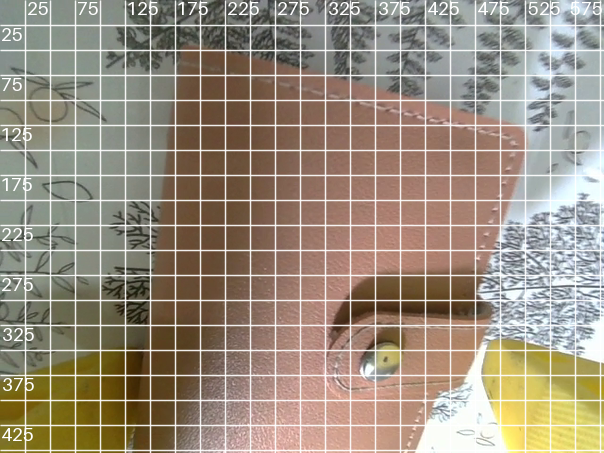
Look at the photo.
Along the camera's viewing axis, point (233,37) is 0.08 meters out.
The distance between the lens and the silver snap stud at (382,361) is 0.08 meters.
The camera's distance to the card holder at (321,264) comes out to 0.07 meters.
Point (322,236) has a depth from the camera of 0.07 meters.
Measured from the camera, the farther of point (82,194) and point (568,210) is point (568,210).
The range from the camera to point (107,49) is 0.07 meters.
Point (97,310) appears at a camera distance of 0.09 meters.
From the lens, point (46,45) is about 0.07 meters away.
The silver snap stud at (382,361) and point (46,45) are 0.09 meters apart.
